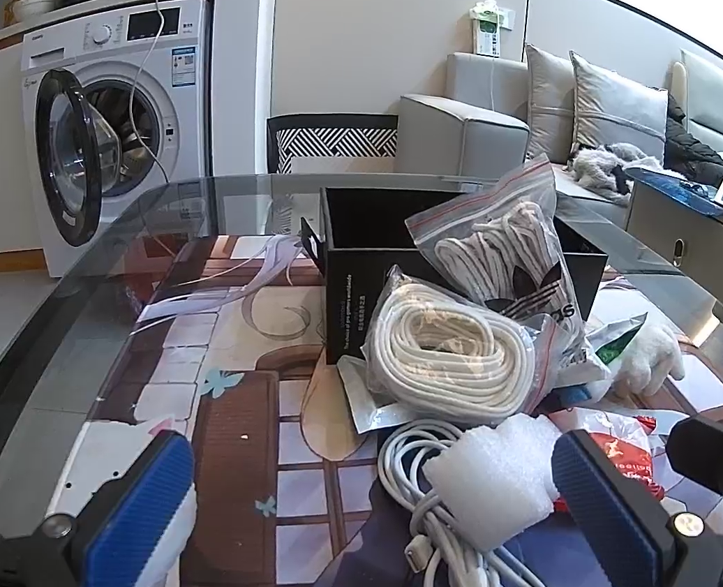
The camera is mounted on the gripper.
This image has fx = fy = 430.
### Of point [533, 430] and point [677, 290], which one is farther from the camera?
point [677, 290]

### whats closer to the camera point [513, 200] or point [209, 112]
point [513, 200]

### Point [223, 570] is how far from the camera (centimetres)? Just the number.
13.6

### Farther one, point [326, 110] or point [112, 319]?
point [326, 110]

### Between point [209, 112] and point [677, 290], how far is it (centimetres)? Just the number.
118.0

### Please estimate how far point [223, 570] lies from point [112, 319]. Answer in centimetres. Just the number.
21.9

